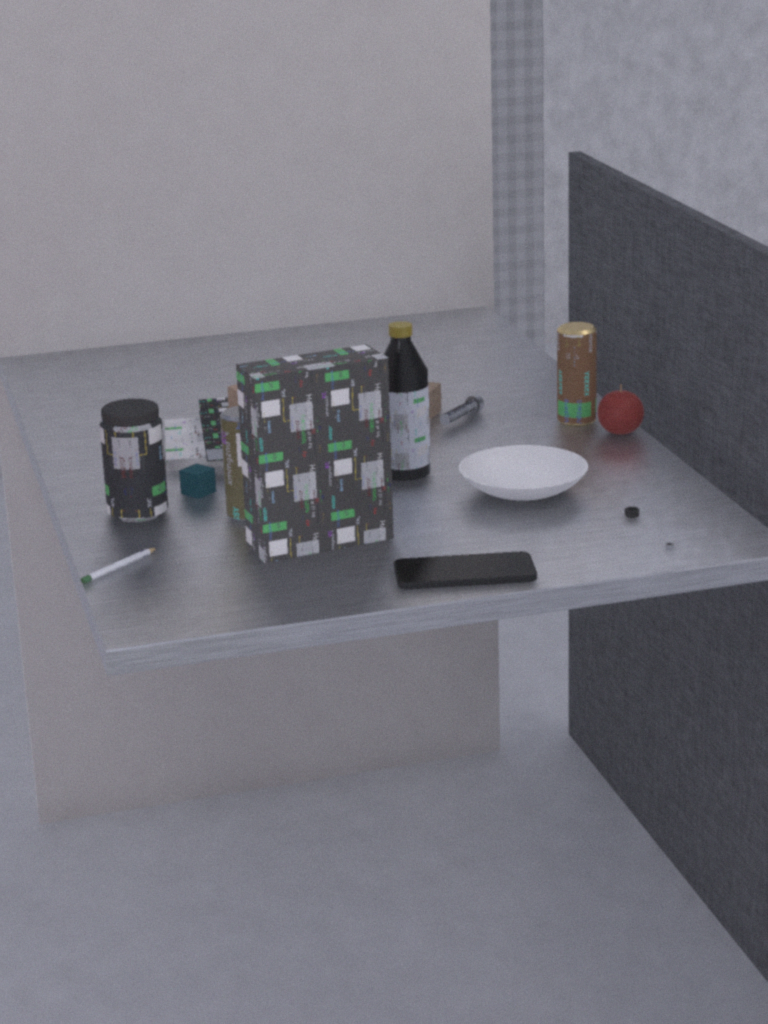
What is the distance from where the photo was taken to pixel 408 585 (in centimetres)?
229.2

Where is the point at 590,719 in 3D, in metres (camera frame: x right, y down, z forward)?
(0.360, 0.362, 3.604)

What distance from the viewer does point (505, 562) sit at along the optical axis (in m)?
2.34

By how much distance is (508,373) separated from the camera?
9.959 feet

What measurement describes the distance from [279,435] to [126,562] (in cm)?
23.5

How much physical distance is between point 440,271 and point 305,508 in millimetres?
1054

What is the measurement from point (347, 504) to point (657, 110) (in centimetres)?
392.4

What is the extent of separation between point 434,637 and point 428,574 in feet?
4.15

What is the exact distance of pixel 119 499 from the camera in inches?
98.59

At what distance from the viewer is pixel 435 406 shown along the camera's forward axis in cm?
285.8

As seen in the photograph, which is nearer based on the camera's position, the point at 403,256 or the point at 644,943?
the point at 644,943

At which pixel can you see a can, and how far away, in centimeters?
(576, 373), 276.8 centimeters

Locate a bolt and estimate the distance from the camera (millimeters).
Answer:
[463, 409], 2832 millimeters

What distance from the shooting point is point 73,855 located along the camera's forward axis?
3386mm

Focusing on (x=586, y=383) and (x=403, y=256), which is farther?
(x=403, y=256)

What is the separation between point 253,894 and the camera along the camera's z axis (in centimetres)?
325.5

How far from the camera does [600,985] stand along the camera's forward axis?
2.99 metres

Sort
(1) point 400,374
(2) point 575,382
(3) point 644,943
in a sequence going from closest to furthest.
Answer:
(1) point 400,374 < (2) point 575,382 < (3) point 644,943

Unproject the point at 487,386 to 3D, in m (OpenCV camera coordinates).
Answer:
(0.149, -0.181, 2.980)
